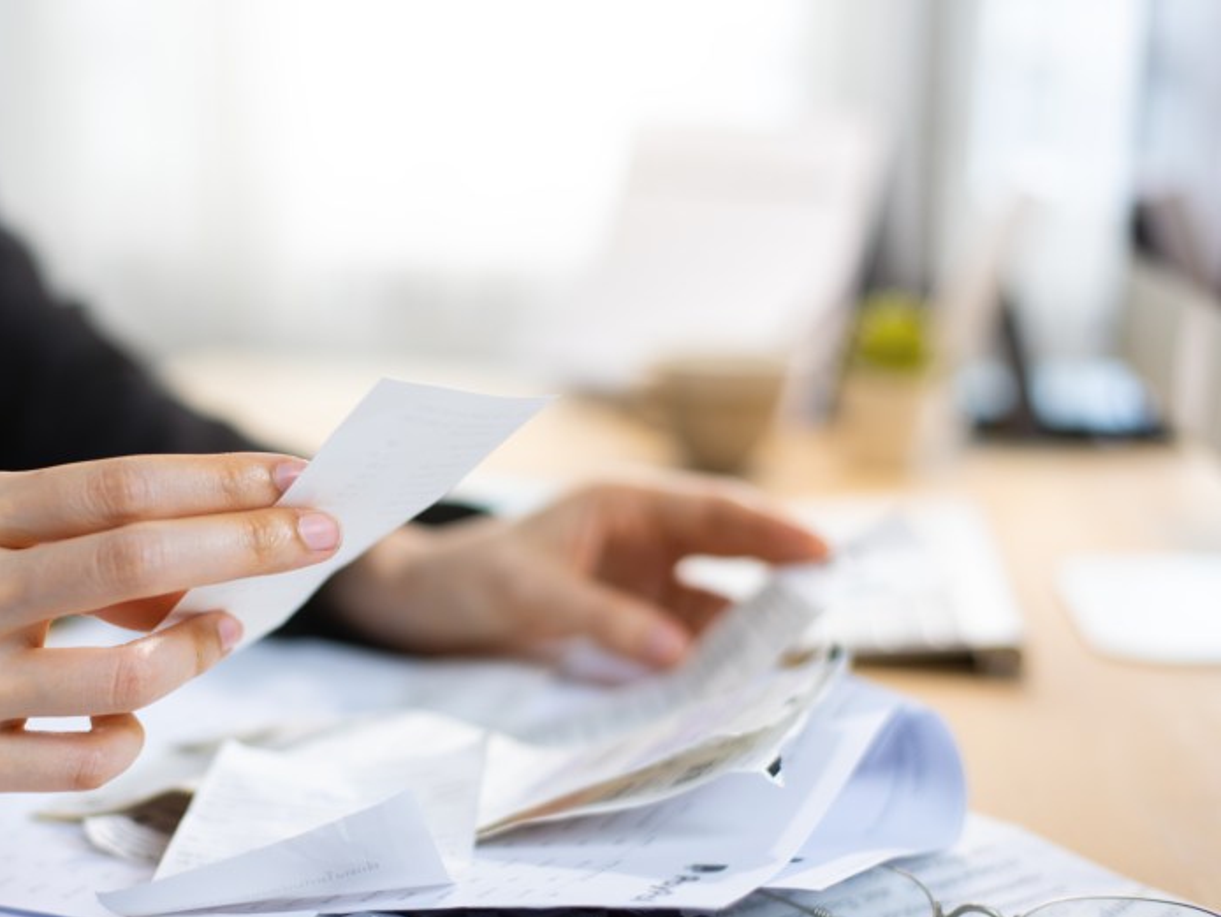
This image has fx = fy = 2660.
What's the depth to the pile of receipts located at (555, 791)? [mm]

672 mm from the camera.

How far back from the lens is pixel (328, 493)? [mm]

633 mm.

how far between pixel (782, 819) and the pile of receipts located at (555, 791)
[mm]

About 60 mm apart.

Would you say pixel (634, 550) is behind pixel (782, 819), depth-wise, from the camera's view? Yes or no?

yes

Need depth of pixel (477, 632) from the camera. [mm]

Depth: 872 mm.

